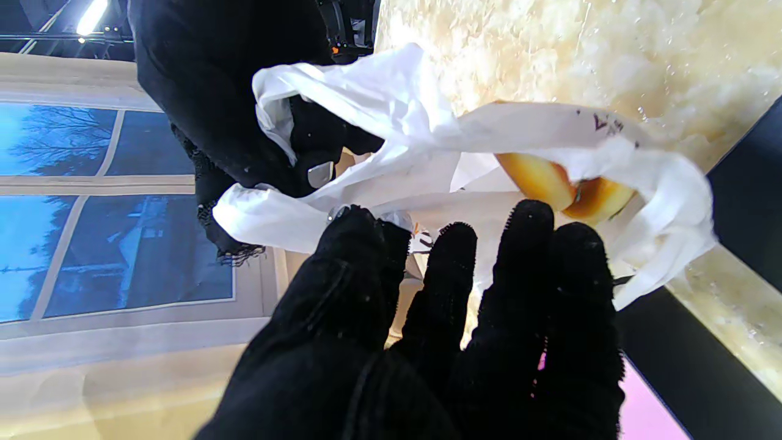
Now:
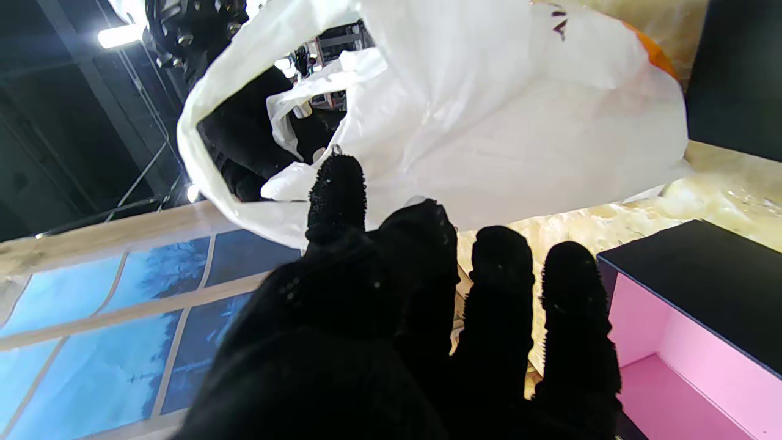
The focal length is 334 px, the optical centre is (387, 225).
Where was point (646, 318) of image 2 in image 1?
hidden
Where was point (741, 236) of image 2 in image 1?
[681, 300]
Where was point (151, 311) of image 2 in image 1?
[30, 190]
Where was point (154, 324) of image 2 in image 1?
[36, 207]
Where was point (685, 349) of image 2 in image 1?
hidden
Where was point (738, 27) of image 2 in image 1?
out of view
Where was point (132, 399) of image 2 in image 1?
[4, 294]
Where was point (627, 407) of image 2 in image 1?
hidden
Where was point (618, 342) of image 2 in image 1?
hidden
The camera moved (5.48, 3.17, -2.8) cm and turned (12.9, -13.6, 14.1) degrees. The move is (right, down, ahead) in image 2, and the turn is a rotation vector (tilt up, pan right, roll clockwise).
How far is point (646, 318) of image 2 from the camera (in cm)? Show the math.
Same point in image 1: hidden, so can't triangulate
Estimated depth ≈ 23.6 cm
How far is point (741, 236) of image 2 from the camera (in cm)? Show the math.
Same point in image 1: (681, 300)
Lens distortion: small
With the camera's turn undone = (681, 300) rotated by (-12.9, 13.6, -14.1) degrees = (919, 304)
Shift in x = 919 − 741 = 178 px
Pixels from centre = 919 − 387 = 532 px
Depth = (focal length × move right − pixels from centre × move ahead) / shift = (334 × 5.48 − 532 × (-2.8)) / 178 = (1830.32 − (-1489.6)) / 178 = 3319.92 / 178 = 18.7 cm
